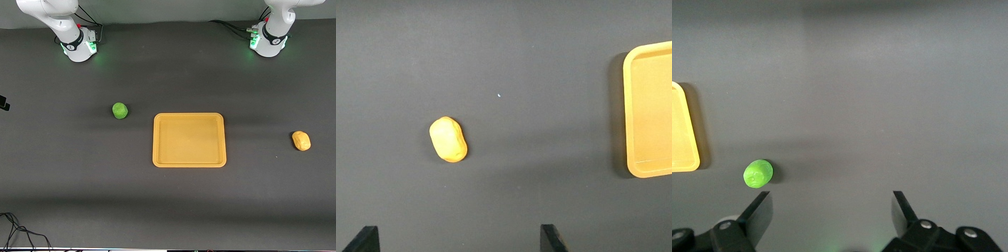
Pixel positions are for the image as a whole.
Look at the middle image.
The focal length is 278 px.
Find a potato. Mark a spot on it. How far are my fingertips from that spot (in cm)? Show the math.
Where the fingertips would meet: pixel (460, 243), depth ≈ 16.4 cm
Potato: pixel (448, 140), depth ≈ 52.6 cm
Ahead = object depth - fingertip depth = 52.6 - 16.4 = 36.2 cm
Right of the fingertips ≈ -4.6 cm
Down from the fingertips ≈ -5.9 cm
Distance = sqrt(ahead^2 + right^2 + down^2) = sqrt(36.2^2 + (-4.6)^2 + (-5.9)^2) = 37.0 cm
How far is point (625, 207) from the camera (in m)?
0.598
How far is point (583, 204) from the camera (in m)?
0.596
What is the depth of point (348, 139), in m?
0.573
